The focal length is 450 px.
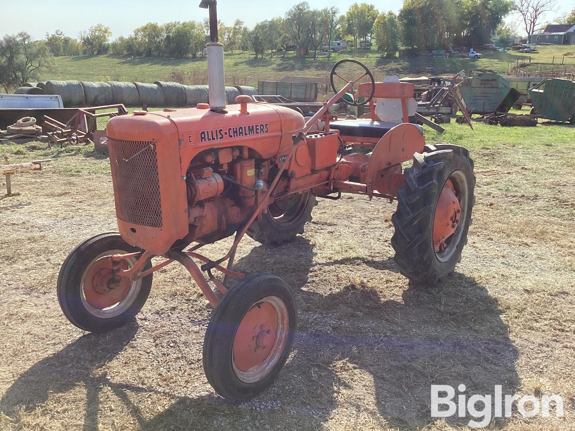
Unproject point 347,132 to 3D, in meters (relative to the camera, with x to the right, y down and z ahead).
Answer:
(0.60, -0.83, 4.50)

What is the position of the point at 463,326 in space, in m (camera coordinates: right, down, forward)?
(1.23, 0.78, 3.15)

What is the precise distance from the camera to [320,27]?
55.0m

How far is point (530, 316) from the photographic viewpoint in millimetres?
3219

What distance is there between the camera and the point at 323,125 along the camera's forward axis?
4215 mm

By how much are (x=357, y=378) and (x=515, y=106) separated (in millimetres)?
18828

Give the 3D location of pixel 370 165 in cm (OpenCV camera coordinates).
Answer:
(69, -42, 378)

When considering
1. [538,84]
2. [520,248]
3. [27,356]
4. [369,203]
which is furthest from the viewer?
[538,84]

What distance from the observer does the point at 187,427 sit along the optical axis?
2238mm

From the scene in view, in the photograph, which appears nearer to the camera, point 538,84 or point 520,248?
point 520,248

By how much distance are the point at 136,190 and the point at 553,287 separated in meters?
3.25

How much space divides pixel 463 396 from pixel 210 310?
5.99 feet

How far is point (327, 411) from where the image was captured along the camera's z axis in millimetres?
2373

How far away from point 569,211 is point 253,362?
4.65 meters

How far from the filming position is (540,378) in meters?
2.59

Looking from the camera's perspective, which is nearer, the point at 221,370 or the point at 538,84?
the point at 221,370

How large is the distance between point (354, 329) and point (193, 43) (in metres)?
51.0

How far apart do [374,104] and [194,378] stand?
12.0 feet

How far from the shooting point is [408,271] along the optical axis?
11.2 ft

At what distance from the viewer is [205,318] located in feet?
10.8

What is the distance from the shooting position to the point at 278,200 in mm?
4031

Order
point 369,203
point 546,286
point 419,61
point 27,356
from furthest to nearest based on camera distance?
point 419,61
point 369,203
point 546,286
point 27,356

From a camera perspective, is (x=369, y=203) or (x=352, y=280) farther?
(x=369, y=203)
